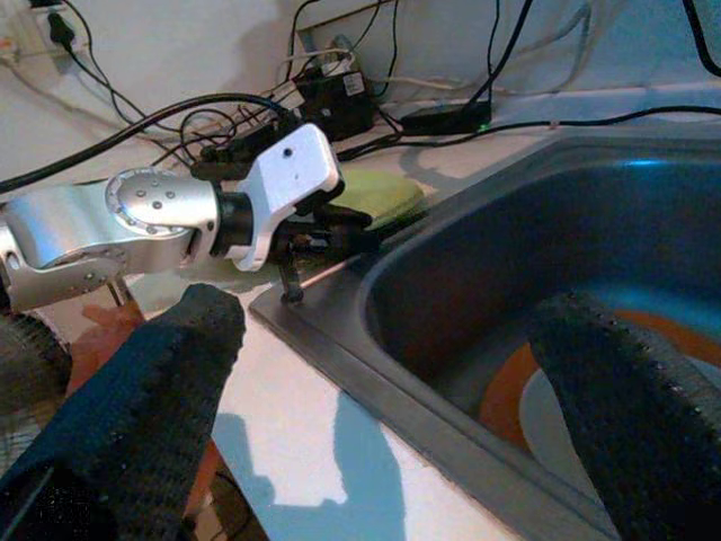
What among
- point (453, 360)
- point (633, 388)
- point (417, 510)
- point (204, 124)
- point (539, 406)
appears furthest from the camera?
point (204, 124)

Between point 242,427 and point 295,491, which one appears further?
point 242,427

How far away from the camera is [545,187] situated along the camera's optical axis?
1.448 ft

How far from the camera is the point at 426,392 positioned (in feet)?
0.753

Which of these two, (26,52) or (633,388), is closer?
(633,388)

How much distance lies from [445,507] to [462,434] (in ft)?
0.115

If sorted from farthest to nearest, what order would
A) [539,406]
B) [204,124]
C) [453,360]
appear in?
[204,124], [453,360], [539,406]

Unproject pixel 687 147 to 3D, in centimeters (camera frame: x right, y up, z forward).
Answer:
(29.9, 10.5, 40.1)

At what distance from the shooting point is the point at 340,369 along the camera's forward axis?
261 millimetres

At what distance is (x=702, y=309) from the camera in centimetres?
41.5

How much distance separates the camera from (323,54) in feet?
2.838

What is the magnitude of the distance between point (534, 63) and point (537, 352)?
0.566 metres

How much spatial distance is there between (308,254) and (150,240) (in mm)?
121

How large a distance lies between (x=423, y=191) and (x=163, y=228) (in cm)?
28.8

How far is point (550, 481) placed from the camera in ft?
0.570

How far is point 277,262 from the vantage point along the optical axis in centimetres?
33.9

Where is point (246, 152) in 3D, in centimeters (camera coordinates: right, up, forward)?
(-17.1, 17.0, 68.7)

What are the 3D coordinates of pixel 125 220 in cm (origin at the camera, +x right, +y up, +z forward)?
(-13.4, 2.5, 25.9)

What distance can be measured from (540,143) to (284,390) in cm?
42.1

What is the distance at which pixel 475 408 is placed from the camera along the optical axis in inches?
15.92

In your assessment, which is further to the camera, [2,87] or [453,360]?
[2,87]

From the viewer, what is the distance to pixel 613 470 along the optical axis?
7.4cm

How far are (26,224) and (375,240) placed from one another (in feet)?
0.778
